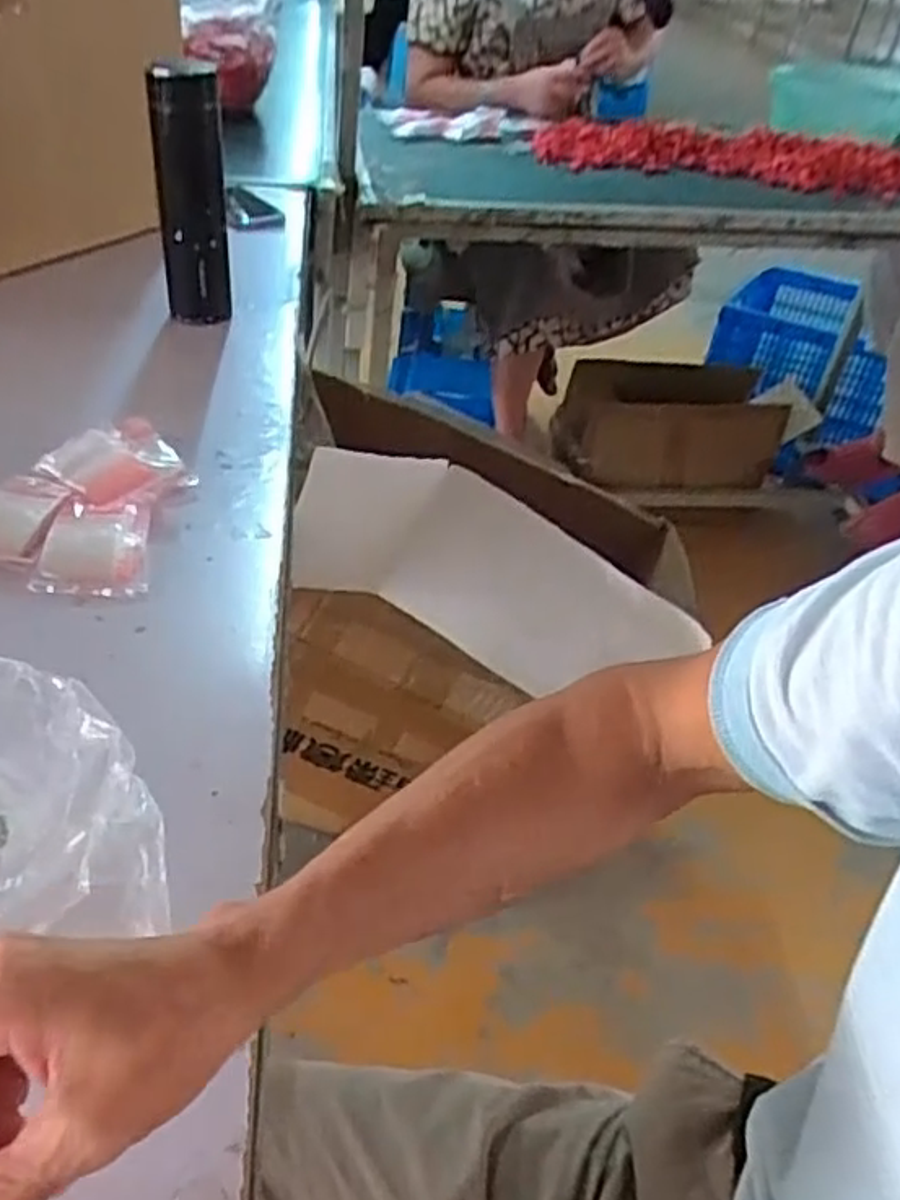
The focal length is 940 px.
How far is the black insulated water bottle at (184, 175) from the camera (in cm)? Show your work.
Edges: (179, 59), (203, 324)
Physical size ≈ 25.4 cm
Size in pixels = √((203 - 179)² + (324 - 59)²) = 266 px
Depth = focal length · physical size / size in pixels = 940 · 25.4 / 266 = 89.8 cm
